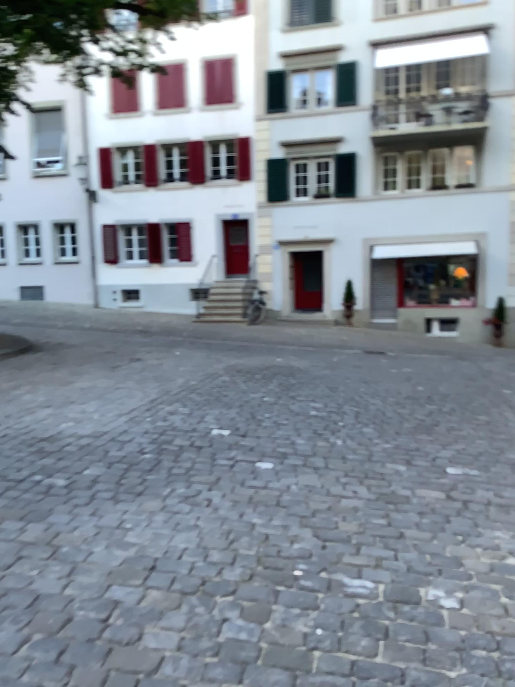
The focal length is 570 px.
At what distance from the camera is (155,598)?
2.32 meters

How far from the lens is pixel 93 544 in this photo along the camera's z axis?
9.08ft

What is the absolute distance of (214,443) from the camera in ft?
15.0

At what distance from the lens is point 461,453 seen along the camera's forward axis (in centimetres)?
440

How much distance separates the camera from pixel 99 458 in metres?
4.06

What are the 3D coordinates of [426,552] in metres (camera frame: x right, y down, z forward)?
(0.83, 1.05, 2.76)

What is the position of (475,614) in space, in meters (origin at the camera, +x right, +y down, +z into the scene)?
(0.87, 1.11, 2.26)

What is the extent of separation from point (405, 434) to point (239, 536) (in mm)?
2425

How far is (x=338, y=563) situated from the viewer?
264cm

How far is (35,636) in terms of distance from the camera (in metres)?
2.06

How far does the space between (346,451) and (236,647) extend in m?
2.54

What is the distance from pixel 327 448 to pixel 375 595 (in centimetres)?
214

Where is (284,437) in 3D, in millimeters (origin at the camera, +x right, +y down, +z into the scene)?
(234, 851, 4770)

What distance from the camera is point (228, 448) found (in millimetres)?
4441

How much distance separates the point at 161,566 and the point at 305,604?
692 millimetres

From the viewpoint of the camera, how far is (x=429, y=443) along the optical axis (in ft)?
15.3

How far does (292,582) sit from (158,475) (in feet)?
5.08
